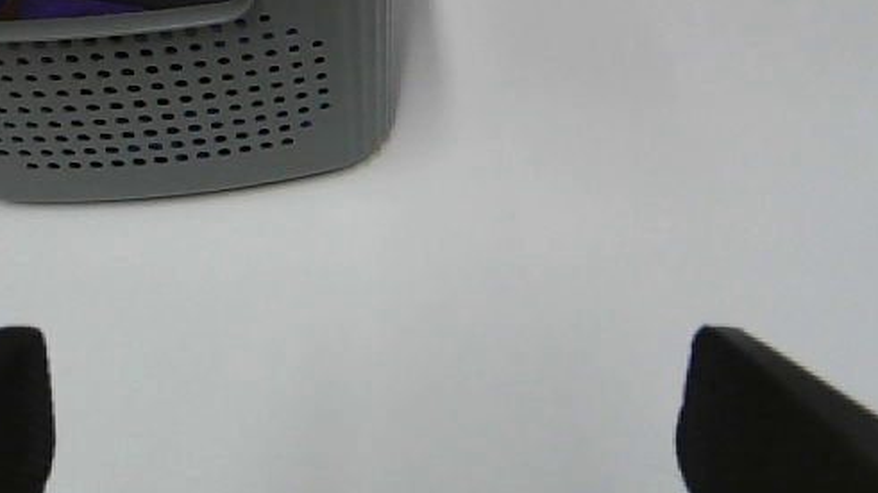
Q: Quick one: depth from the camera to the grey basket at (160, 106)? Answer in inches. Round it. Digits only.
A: 15
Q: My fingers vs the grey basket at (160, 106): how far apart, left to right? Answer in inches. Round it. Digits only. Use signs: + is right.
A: -3
